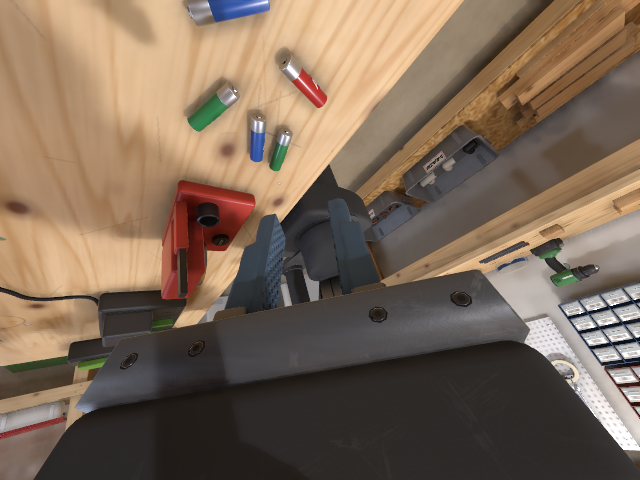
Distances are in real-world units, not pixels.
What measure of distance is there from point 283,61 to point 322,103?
1.89 inches

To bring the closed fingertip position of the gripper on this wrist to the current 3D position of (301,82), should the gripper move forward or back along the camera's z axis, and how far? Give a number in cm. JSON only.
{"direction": "forward", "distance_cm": 4.6}

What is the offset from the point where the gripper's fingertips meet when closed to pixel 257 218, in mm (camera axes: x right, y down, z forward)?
(-88, -21, 218)

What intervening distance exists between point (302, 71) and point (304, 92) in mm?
16

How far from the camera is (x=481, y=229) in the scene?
1113 millimetres

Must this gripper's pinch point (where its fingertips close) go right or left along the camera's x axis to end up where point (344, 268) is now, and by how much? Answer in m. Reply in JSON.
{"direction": "right", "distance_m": 0.019}

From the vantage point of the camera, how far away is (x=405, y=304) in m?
0.06

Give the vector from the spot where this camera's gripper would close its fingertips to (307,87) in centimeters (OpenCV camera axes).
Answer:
(-0.2, -11.8, 5.1)

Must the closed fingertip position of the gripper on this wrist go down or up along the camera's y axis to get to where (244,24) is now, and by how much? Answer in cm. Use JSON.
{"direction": "up", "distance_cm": 13.9}

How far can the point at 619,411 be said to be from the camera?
1177 millimetres

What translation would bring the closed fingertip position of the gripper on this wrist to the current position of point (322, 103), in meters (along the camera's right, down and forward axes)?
(0.011, -0.113, 0.068)

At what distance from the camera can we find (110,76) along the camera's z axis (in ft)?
0.57

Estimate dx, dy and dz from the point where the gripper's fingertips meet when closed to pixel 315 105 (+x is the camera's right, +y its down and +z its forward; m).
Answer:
(0.005, -0.113, 0.071)

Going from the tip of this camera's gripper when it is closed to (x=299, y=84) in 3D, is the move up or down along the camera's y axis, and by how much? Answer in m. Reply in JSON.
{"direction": "up", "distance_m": 0.118}

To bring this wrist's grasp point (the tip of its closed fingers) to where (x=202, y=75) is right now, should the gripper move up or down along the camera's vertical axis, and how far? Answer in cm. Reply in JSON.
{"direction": "up", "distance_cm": 11.6}

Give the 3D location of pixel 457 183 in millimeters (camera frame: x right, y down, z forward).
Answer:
(920, -378, 1605)

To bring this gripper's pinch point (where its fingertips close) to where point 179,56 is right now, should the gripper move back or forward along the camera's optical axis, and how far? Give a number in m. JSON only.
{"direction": "forward", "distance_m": 0.020}

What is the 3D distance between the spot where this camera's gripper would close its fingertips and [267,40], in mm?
143

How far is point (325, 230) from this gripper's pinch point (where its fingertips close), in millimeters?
366
